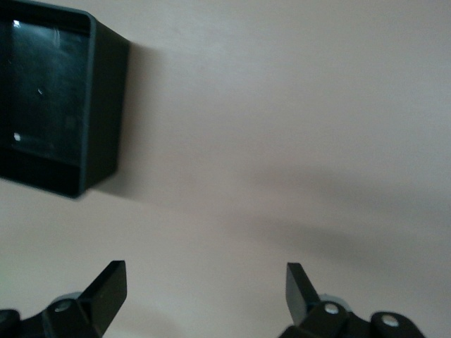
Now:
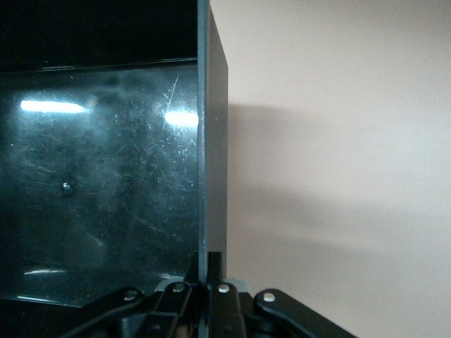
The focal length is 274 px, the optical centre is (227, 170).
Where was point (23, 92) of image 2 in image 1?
out of view
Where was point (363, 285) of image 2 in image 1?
[386, 175]
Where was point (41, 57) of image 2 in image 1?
out of view
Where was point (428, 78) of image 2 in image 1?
out of view
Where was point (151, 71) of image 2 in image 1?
out of view
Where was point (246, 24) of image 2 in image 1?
out of view
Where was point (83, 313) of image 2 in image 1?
on the gripper
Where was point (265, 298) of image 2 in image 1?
on the gripper
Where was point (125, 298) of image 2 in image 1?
on the gripper
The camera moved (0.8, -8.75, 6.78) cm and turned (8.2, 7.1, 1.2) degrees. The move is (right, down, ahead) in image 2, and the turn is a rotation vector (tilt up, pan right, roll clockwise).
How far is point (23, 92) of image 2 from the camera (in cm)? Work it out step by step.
Match in image 1: out of view, so can't triangulate
Depth by eye ≈ 25.3 cm
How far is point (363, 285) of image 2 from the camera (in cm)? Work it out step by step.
Match in image 1: (386, 175)
Lens distortion: small
Without the rotation = (386, 175) rotated by (-8.2, -7.1, -1.2) degrees = (345, 210)
Parallax in y = 210 − 285 = -75 px
Pixels from centre = 210 − 170 = 40 px
Depth = (focal length × move down − pixels from centre × move ahead) / parallax = (274 × (-8.75) − 40 × 6.78) / (-75) = (-2397.5 − 271.2) / (-75) = -2668.7 / (-75) = 35.6 cm
